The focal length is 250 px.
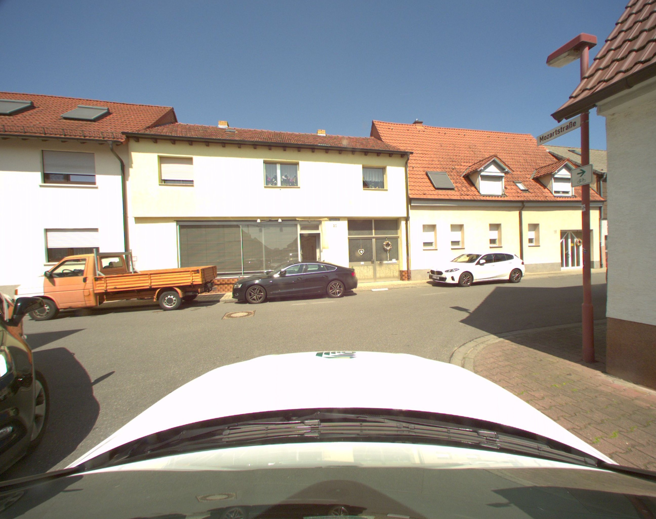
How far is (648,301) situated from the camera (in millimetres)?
2663

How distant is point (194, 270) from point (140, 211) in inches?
181

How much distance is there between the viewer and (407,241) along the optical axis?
12801 mm

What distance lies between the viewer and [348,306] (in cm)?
706

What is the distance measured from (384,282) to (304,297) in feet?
16.1

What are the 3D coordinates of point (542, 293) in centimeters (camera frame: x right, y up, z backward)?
(684, -115, -801)

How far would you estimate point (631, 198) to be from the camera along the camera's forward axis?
2.77 m

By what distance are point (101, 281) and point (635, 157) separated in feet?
37.7

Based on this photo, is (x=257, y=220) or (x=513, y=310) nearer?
(x=513, y=310)

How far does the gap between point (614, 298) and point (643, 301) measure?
247 mm

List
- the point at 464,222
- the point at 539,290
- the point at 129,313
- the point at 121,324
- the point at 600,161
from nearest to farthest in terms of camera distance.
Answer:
1. the point at 600,161
2. the point at 121,324
3. the point at 129,313
4. the point at 539,290
5. the point at 464,222

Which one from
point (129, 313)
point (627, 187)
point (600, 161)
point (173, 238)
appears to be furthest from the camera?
point (173, 238)

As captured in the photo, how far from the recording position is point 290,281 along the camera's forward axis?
869 centimetres

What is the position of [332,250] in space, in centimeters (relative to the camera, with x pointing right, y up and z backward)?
(-1, 35, -1200)

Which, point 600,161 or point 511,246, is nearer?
point 600,161

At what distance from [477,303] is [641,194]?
478 cm

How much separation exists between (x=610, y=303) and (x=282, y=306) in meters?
6.78

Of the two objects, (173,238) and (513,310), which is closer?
(513,310)

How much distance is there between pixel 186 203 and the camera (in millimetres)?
10411

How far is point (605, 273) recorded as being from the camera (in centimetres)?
300

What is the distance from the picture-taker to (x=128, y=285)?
24.7ft

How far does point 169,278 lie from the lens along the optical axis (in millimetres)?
7749

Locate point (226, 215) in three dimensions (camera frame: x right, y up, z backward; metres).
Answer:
(-4.67, 1.86, -10.78)
